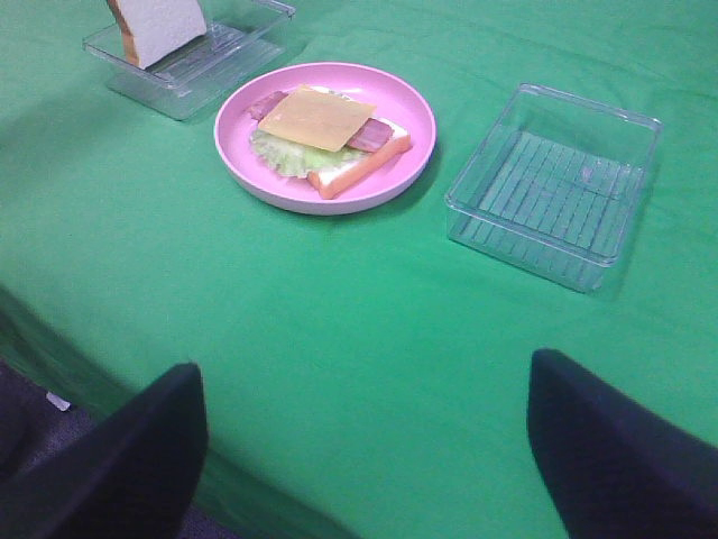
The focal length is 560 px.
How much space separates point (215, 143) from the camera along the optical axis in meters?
0.50

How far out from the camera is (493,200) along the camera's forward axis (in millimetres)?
500

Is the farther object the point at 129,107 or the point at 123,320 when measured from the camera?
the point at 129,107

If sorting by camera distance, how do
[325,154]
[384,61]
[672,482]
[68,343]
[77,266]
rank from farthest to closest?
[384,61] > [325,154] > [77,266] > [68,343] > [672,482]

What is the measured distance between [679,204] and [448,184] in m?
0.20

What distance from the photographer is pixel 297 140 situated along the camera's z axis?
1.659 ft

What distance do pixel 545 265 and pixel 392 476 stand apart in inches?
7.82

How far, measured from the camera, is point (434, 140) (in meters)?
0.51

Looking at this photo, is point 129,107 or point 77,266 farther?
point 129,107

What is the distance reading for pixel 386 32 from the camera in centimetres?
69.5

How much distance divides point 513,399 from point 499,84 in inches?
14.88

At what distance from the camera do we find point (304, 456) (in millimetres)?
352

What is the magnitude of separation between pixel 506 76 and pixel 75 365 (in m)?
0.52

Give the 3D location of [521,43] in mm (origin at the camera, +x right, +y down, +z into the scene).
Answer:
(195, -249, 683)

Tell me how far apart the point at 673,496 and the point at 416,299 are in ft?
1.18

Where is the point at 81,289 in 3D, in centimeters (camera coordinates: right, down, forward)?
(-21.3, 3.1, 43.4)

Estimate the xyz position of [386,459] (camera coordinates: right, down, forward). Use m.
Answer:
(0.017, 0.131, 0.350)

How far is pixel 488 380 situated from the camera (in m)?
0.39

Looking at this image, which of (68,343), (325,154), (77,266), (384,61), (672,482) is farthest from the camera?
(384,61)

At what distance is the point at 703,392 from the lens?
383mm

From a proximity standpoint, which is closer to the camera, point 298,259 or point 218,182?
point 298,259

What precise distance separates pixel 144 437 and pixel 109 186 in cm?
46.7

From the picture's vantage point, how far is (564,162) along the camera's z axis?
0.54 metres
